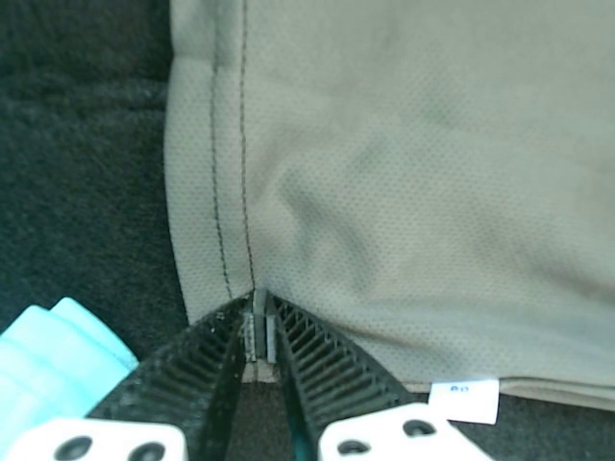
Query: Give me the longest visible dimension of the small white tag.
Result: 2.5 centimeters
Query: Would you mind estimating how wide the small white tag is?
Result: 1.4 centimeters
